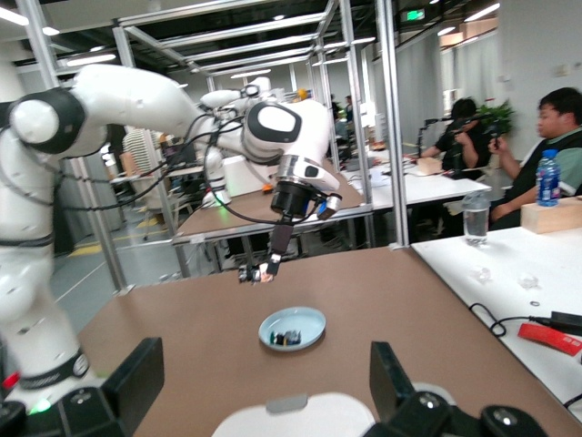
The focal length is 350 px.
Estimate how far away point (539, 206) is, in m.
1.35
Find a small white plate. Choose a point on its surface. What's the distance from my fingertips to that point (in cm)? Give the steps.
Where the fingertips would meet: at (269, 348), depth ≈ 16.4 cm
Small white plate: at (304, 319), depth ≈ 101.3 cm
Forward = object depth - fingertip depth = 101.3 - 16.4 = 84.9 cm
Right of the fingertips ≈ 4.3 cm
Down from the fingertips ≈ 22.5 cm
Total distance = √(forward² + right² + down²) = √(84.9² + 4.3² + 22.5²) = 87.9 cm
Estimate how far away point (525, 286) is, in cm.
100.6
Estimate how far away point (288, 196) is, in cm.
62.1
